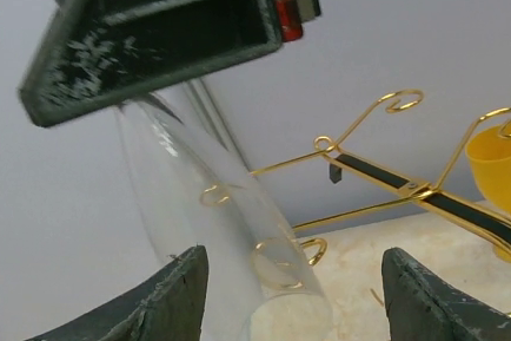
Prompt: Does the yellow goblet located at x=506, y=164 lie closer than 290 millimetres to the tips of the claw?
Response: no

